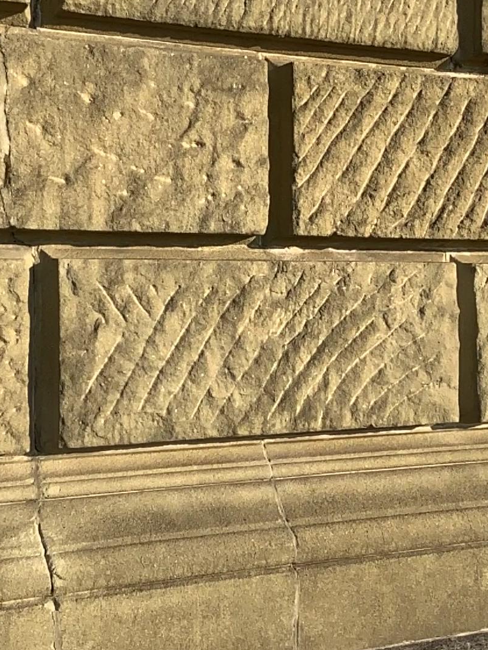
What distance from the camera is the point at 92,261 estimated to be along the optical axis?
7.44ft

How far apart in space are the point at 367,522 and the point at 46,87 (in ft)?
4.34

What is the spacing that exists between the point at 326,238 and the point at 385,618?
976 millimetres

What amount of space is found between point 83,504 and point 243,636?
1.61ft

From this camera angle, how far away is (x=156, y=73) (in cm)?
228

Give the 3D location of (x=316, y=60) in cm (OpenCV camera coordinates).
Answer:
(19, -68, 246)

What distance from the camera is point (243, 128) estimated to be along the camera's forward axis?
2.38 meters

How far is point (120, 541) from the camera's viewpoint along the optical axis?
225 cm

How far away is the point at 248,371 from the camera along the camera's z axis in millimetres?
2417

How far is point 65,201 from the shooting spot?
7.24 feet

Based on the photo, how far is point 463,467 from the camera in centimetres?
267

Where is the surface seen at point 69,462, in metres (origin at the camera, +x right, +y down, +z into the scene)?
(-0.41, 0.32, 2.28)

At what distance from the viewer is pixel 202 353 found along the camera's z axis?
2.37 m

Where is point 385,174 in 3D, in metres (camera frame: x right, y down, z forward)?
(0.37, -0.40, 2.55)

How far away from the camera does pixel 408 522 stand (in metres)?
2.54
